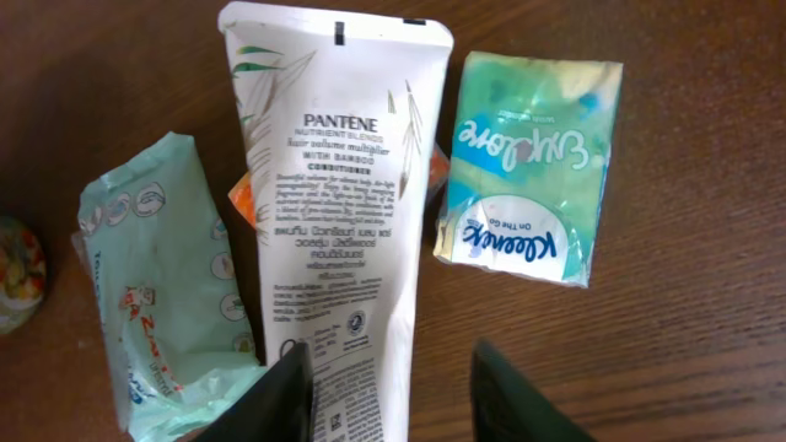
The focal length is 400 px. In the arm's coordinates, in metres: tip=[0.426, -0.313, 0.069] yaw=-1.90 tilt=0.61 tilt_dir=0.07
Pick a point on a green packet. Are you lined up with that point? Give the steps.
Green packet: at (178, 341)
Going straight down, the gripper lands at: (436, 321)
Gap right in the image: about -0.098 m
Gap up in the image: about -0.008 m
Image right, in the arm's axes = (cos(yaw), sin(yaw)) = (cos(-1.90), sin(-1.90)) = (-0.323, -0.946)
Image up, in the arm's axes = (-sin(yaw), cos(yaw)) = (0.946, -0.323)
Move = gap right * image right + gap up * image up = -0.098 * (-0.323, -0.946) + (-0.008) * (0.946, -0.323) = (0.024, 0.095) m
New position = tip + move = (0.426, -0.313) + (0.024, 0.095) = (0.450, -0.218) m
Distance to move = sqrt(0.024^2 + 0.095^2) = 0.098 m
Lined up (within 0.02 m)? 0.098 >= 0.02, so no
